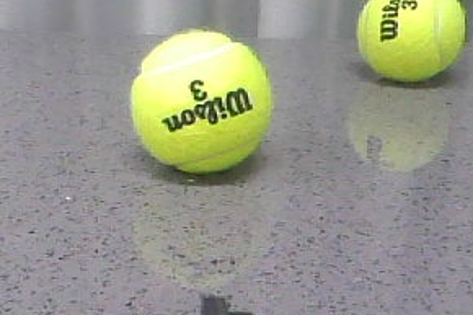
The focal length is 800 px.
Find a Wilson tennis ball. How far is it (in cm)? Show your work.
Pixel: (411, 22)
Endpoints: (358, 29), (465, 29)
Span in pixels = 465 - 358 = 107 px
Physical span: about 6.7 cm
Distance = focal length * physical span / span in pixels = 800 * 6.7 / 107 = 50.1 cm
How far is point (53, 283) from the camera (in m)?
0.30
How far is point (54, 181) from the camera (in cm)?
38.0
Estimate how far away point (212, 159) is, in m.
0.37
